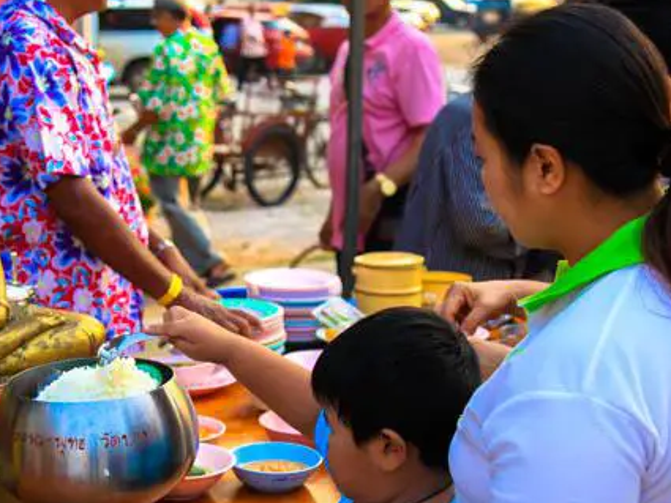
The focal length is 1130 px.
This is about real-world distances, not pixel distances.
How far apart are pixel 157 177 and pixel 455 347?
6294 millimetres

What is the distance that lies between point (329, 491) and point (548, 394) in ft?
3.62

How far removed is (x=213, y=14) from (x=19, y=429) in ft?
61.2

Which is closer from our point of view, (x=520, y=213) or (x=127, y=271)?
(x=520, y=213)

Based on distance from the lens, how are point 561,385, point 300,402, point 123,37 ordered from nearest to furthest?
point 561,385 < point 300,402 < point 123,37

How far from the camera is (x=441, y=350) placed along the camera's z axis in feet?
5.01

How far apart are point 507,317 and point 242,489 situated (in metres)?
0.94

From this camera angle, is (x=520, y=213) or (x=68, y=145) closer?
(x=520, y=213)

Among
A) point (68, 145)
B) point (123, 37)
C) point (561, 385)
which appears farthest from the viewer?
point (123, 37)

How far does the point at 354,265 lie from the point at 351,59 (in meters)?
0.92

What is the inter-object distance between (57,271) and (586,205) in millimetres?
1630

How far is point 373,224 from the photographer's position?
169 inches

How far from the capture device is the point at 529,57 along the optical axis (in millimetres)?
1189

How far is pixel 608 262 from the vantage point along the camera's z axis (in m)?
1.17

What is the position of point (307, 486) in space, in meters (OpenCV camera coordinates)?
(-0.05, 0.44, 2.11)

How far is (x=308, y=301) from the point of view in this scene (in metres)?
2.93

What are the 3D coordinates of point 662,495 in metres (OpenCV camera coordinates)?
(0.32, 0.24, 1.11)

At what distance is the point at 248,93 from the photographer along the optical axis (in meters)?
11.4

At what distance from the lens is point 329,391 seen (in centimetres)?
153

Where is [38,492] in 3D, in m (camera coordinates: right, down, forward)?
(-0.45, 0.36, 1.67)

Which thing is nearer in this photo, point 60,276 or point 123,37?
point 60,276

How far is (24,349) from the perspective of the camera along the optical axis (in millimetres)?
1990

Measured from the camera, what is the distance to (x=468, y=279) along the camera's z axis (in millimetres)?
3061
